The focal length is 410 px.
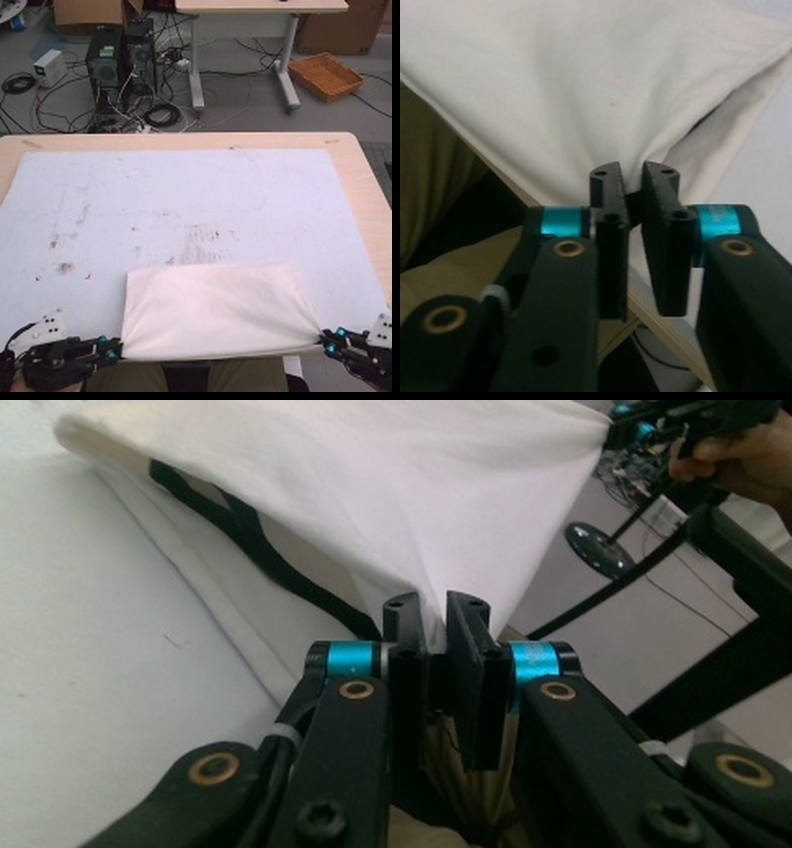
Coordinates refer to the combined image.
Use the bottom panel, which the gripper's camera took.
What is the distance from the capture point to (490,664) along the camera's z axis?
0.271ft

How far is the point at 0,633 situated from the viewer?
0.387ft

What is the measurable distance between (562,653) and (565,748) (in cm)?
3.3

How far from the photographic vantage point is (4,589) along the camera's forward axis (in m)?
0.126

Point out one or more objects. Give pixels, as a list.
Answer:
- black band (234, 531)
- cloth (421, 492)

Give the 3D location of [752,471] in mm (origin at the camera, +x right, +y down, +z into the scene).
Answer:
(313, -134, 355)

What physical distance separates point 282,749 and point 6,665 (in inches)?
4.14

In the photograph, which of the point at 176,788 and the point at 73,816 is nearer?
the point at 176,788

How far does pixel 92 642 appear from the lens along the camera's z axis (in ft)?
0.423

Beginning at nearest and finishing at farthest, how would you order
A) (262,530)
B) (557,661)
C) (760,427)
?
(557,661)
(262,530)
(760,427)

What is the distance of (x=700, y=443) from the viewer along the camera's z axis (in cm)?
33.8

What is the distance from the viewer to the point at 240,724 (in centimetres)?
13.7

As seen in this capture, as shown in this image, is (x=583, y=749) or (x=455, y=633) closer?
(x=583, y=749)

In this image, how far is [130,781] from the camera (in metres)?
0.113

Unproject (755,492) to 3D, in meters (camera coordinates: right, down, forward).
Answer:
(0.331, -0.121, 0.371)

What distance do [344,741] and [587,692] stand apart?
4.5 centimetres

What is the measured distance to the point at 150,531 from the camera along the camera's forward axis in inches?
6.44
